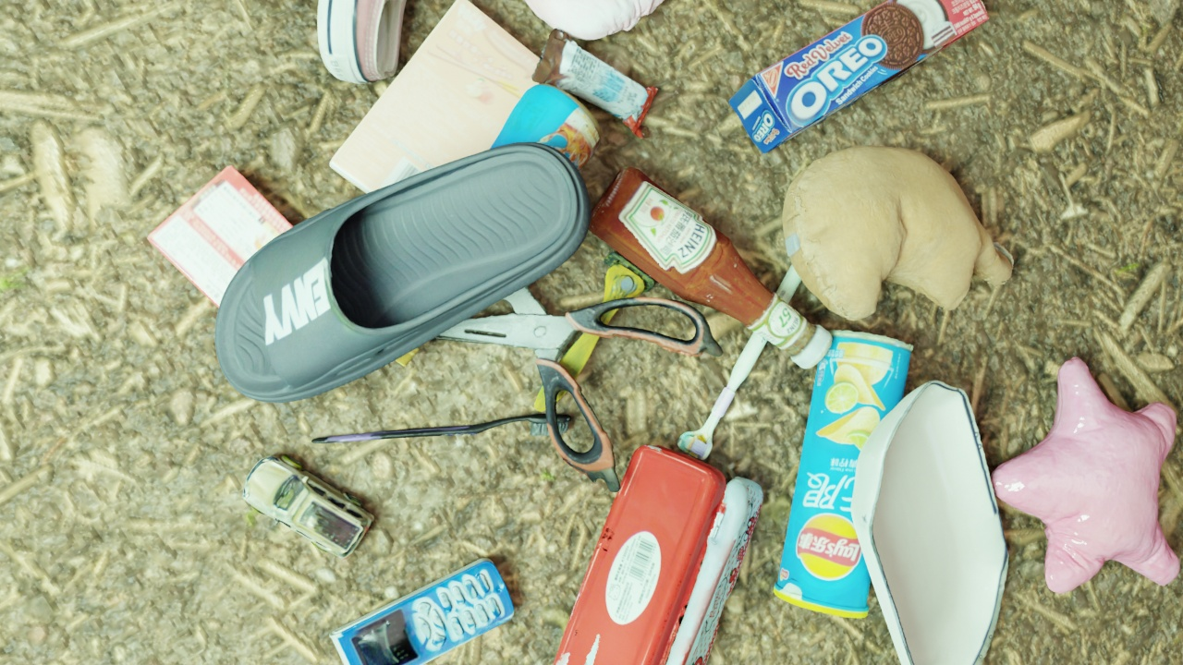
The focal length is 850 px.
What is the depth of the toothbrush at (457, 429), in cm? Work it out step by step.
Edges: (316, 437), (569, 424)
Actual size across the line of sight ~ 18.6 cm
Size in pixels = sqrt((569 - 316)**2 + (437 - 424)**2) = 253 px
Distance from the camera = focal length * actual size / size in pixels = 850 * 18.6 / 253 = 62.5 cm
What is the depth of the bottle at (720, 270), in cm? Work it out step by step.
Edges: (604, 192), (825, 354)
Actual size across the line of sight ~ 20.7 cm
Size in pixels = sqrt((825 - 604)**2 + (354 - 192)**2) = 274 px
Distance from the camera = focal length * actual size / size in pixels = 850 * 20.7 / 274 = 64.2 cm
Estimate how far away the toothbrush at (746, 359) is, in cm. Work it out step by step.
Edges: (791, 266), (691, 455)
Actual size across the line of sight ~ 16.9 cm
Size in pixels = sqrt((791 - 691)**2 + (455 - 266)**2) = 214 px
Distance from the camera = focal length * actual size / size in pixels = 850 * 16.9 / 214 = 67.1 cm
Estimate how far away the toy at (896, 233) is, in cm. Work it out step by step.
Edges: (788, 256), (1011, 256)
Actual size across the line of sight ~ 17.8 cm
Size in pixels = 1011 - 788 = 223 px
Distance from the camera = focal length * actual size / size in pixels = 850 * 17.8 / 223 = 67.8 cm
